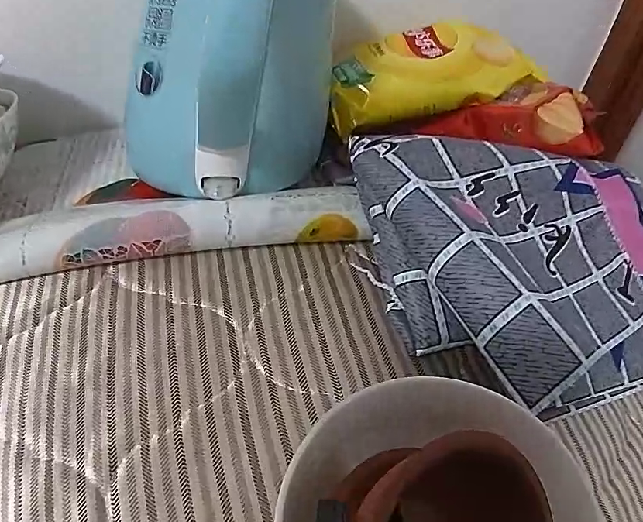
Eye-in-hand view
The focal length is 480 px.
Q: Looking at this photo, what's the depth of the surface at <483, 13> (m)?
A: 0.423
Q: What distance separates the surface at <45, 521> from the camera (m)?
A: 0.153
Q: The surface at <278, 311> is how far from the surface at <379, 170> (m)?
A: 0.096
